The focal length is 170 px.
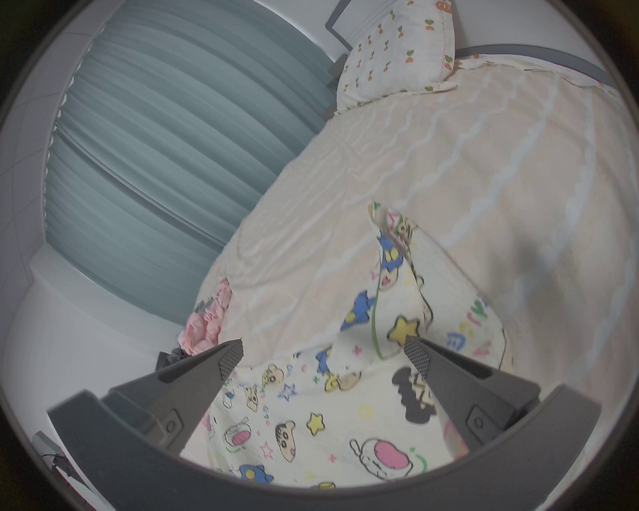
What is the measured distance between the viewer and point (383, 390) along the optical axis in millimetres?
108

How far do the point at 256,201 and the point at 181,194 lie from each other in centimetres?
61.7

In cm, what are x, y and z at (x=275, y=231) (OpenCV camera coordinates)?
(-12.5, -7.1, 48.1)

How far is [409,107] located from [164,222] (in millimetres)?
1741

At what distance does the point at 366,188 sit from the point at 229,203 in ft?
4.234

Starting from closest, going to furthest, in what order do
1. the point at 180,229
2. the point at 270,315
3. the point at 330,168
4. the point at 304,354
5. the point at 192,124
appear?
the point at 304,354 → the point at 270,315 → the point at 330,168 → the point at 192,124 → the point at 180,229

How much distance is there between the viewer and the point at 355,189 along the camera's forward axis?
27.3cm

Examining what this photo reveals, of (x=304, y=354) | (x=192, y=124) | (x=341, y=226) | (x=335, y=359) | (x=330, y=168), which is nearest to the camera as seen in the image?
(x=335, y=359)

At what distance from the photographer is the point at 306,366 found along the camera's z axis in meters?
0.171

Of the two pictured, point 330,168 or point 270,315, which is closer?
point 270,315

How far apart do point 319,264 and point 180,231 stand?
5.123 ft

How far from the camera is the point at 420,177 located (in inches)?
7.40

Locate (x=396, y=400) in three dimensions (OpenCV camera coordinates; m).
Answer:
(0.057, 0.107, 0.097)

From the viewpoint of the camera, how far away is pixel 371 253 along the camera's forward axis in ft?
0.624

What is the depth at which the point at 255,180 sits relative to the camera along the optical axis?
1.186 meters

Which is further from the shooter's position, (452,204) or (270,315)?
(270,315)

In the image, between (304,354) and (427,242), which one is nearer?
(427,242)

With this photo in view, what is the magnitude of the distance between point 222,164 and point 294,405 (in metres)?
1.395

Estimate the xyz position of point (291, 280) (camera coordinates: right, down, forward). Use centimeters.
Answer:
(-4.6, 4.1, 28.4)

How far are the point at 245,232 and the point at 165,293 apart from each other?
1.691 meters

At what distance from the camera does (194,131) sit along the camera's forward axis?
0.861m

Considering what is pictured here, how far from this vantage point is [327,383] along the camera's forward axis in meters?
0.143

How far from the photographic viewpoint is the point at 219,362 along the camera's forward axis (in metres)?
0.067
